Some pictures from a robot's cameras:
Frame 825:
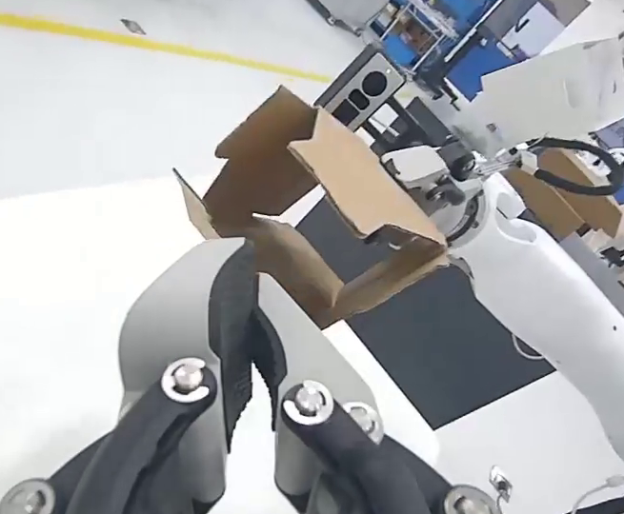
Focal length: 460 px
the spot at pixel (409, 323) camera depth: 1.30 m
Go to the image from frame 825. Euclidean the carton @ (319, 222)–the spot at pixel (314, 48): 3.78 m
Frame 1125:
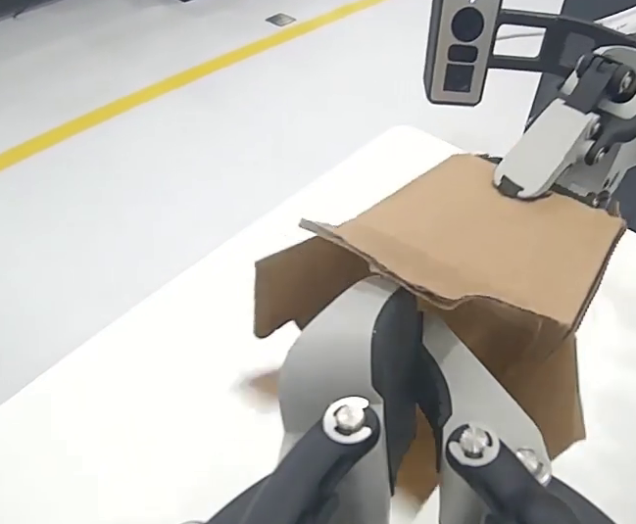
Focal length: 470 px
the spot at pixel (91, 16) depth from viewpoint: 2.70 m
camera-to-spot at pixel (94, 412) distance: 0.46 m
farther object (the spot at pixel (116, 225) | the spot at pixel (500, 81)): the spot at pixel (500, 81)
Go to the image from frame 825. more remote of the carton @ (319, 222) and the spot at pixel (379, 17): the spot at pixel (379, 17)
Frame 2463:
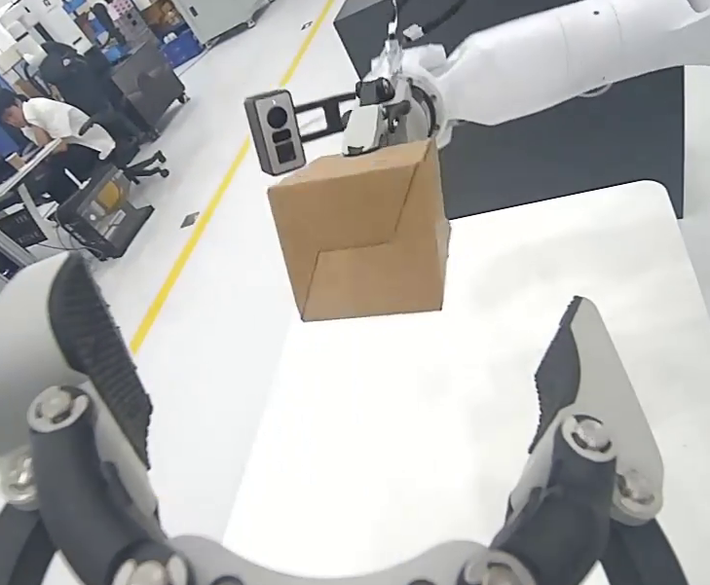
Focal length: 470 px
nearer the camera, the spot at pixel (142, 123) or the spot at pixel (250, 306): the spot at pixel (250, 306)
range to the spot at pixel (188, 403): 1.82 m
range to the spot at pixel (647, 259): 0.61 m
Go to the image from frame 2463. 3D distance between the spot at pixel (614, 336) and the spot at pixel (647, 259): 0.12 m
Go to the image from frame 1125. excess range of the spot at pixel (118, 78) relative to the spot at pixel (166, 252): 0.70 m
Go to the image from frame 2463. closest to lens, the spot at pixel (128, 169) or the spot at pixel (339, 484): the spot at pixel (339, 484)
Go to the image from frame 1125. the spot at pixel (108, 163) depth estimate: 1.86 m
